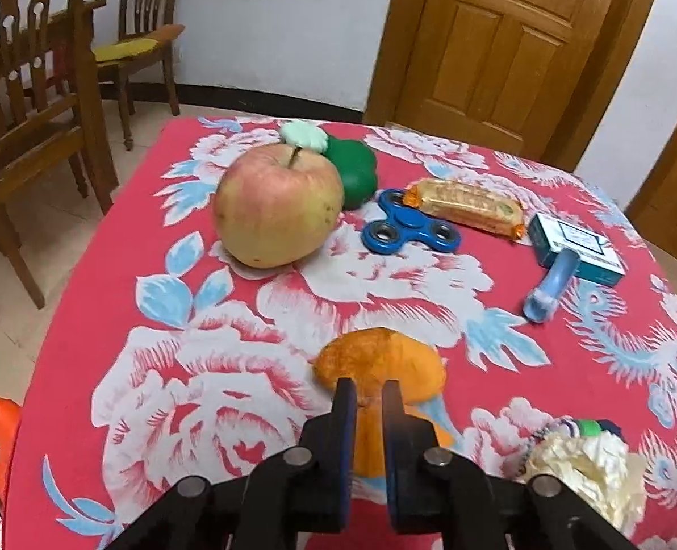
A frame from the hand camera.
1. How far is the point at (393, 79) from me, looking through this camera, in inches? No need to be exact. Say it as you would aloud.
fifty-six inches
2. In this picture, how far from the camera is the point at (183, 165), in inches? No need to be exact. Say it as you would aloud.
eleven inches
3. Along the viewing direction, how far away is the point at (204, 152), in inches? No need to be exact. Say it as you would aloud.
twelve inches
4. How far is the point at (605, 389) located from the point at (136, 436), in inches? No need to be exact. Say it as you would aloud.
eleven inches
5. Which is more close to camera, the point at (670, 249) or the point at (389, 159)?
the point at (389, 159)
